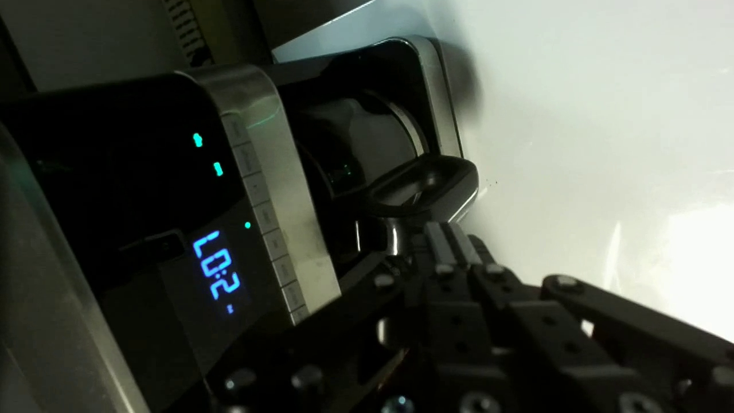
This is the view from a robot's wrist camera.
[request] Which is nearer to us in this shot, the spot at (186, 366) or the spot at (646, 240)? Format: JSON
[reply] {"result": "spot at (186, 366)"}
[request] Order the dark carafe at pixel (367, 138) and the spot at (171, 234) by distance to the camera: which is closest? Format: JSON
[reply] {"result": "spot at (171, 234)"}
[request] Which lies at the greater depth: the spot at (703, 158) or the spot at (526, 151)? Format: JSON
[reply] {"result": "spot at (526, 151)"}
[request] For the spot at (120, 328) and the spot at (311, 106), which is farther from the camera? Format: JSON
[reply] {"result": "spot at (311, 106)"}
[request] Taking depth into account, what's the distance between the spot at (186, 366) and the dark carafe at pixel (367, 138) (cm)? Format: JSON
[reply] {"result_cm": 21.1}
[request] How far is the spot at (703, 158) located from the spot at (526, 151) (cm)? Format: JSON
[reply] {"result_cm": 14.4}
